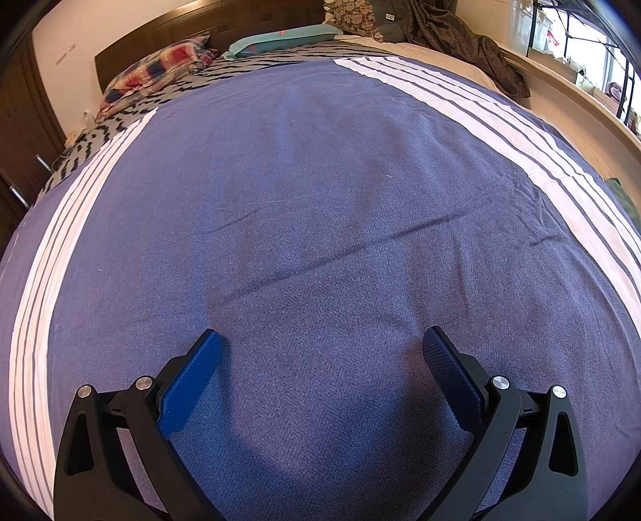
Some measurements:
Compute the depth of the point at (185, 284) in camera coordinates. I need it in inches. Just the number.
Answer:
4.8
Now find how far the point at (234, 99) is from the point at (378, 175). I need it in inches. Just the number.
Answer:
12.3
How far off is the point at (234, 99) from whoever took this picture (inches)? Just the number.
Answer:
12.5
Say the depth of the point at (115, 322). I need it in inches. Just the number.
Answer:
4.4
Which object lies further away from the lens, the point at (314, 71) or the point at (174, 217)?
Answer:
point at (314, 71)
Is it the point at (378, 175) or the point at (391, 403) that's closer to the camera?
Answer:
point at (391, 403)
